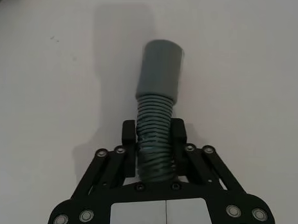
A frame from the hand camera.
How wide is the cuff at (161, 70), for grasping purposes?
26 millimetres
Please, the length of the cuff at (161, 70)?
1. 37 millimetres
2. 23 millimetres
1.
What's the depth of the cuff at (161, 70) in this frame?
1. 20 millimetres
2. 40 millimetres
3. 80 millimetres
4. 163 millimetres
4.
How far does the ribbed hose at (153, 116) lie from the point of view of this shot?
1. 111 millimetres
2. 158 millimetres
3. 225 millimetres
2.
